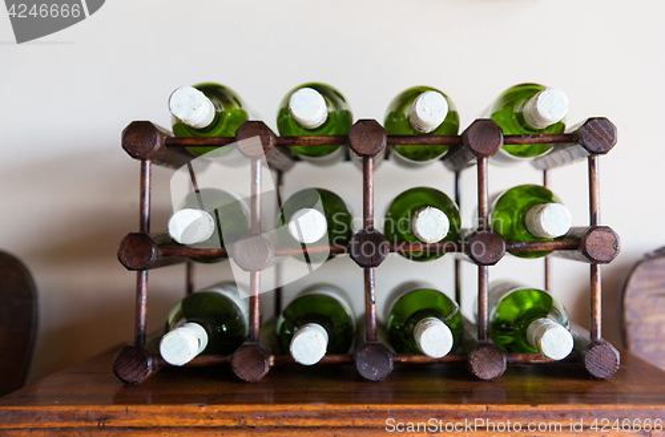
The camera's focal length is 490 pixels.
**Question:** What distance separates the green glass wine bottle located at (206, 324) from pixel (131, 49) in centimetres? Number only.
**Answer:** 36.0

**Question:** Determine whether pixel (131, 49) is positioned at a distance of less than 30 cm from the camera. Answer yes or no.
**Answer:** No.

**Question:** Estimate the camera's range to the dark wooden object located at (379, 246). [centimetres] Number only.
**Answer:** 39.6

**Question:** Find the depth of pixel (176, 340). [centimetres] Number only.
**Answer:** 37.3

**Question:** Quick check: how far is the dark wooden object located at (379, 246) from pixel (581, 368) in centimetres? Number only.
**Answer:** 20.8

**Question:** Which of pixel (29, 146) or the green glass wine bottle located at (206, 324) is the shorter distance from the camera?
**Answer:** green glass wine bottle located at (206, 324)

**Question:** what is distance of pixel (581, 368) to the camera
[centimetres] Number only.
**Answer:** 42.1

